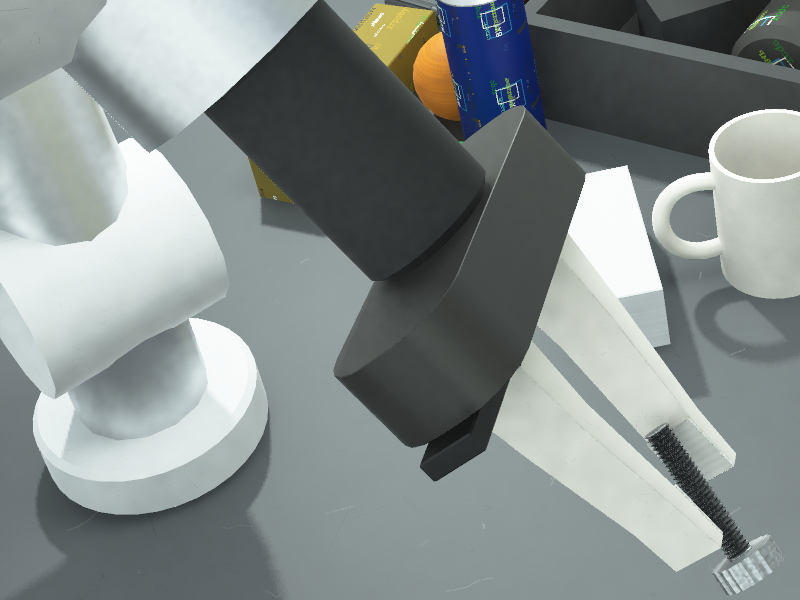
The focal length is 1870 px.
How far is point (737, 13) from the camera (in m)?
1.20
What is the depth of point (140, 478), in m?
1.01
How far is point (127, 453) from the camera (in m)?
1.02
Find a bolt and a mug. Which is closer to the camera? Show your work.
Bolt: pixel (740, 552), depth: about 51.4 cm
Mug: pixel (747, 204), depth: about 102.6 cm
Compare the depths: 51.4 < 102.6
Answer: bolt
